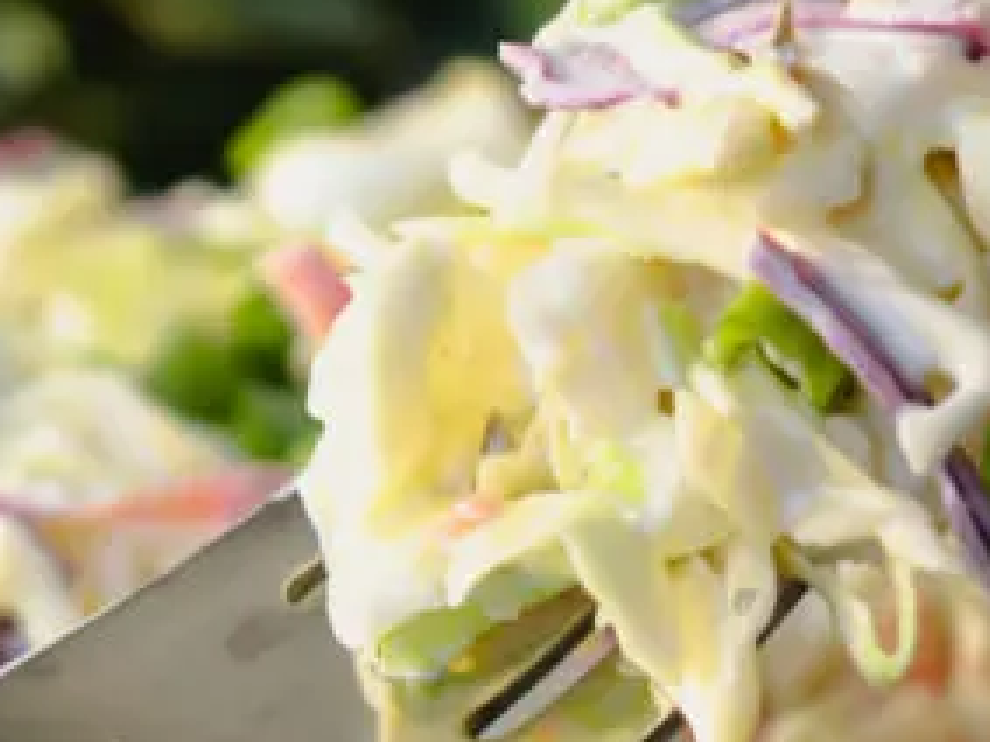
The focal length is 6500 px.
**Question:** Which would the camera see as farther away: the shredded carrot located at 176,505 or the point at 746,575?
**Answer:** shredded carrot located at 176,505

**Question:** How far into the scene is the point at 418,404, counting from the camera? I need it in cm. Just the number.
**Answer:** 43.7

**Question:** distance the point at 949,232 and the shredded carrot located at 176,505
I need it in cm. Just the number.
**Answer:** 12.3

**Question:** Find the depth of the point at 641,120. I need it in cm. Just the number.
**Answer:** 43.2

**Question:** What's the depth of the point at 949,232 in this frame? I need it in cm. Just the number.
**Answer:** 43.0

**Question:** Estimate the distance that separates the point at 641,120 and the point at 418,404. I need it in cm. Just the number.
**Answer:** 2.5

